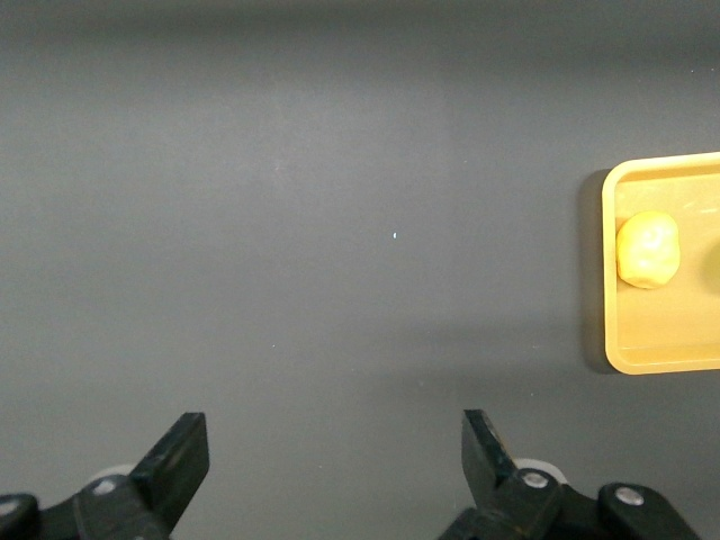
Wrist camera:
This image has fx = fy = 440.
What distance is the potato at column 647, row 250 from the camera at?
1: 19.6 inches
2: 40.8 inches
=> 1
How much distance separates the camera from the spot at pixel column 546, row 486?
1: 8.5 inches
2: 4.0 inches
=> 2
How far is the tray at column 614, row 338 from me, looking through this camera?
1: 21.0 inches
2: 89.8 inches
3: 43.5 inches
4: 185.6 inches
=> 1
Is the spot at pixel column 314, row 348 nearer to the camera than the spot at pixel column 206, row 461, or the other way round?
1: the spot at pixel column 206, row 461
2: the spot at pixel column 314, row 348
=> 1
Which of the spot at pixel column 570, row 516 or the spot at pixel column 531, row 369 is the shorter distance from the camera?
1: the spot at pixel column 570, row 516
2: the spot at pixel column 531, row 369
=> 1
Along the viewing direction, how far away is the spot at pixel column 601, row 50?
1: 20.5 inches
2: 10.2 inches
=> 1
